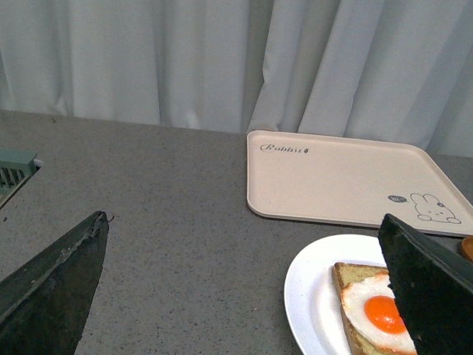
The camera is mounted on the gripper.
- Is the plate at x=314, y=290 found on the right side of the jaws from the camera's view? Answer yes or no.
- Yes.
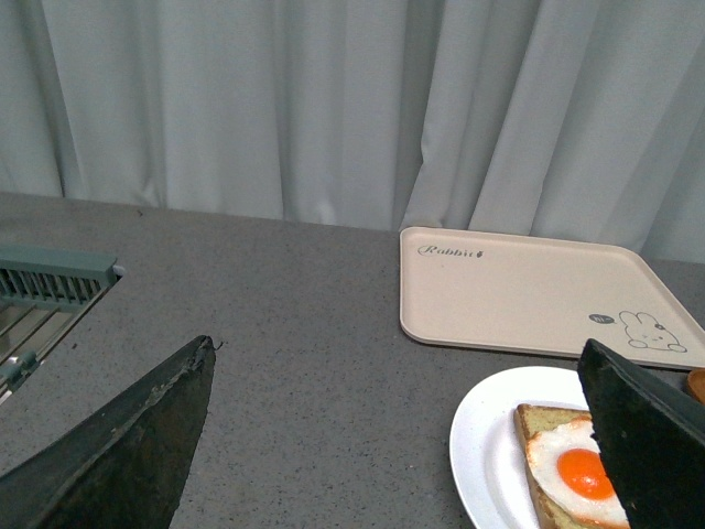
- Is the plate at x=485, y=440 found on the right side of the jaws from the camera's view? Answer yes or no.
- Yes.
